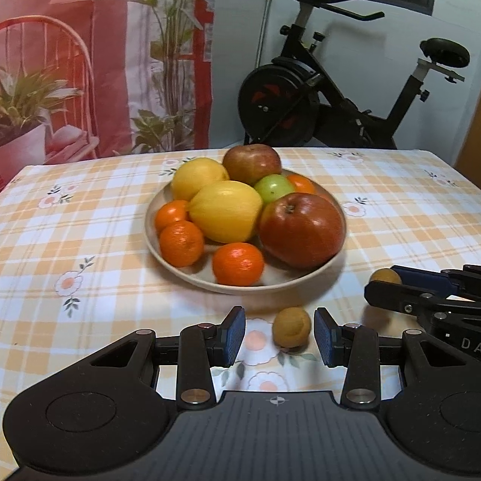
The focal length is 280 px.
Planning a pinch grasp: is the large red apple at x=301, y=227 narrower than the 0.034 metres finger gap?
No.

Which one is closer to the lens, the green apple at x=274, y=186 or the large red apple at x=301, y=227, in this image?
The large red apple.

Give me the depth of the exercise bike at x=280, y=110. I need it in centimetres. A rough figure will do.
About 127 centimetres.

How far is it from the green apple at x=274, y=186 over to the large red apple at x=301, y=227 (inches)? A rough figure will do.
About 3 inches.

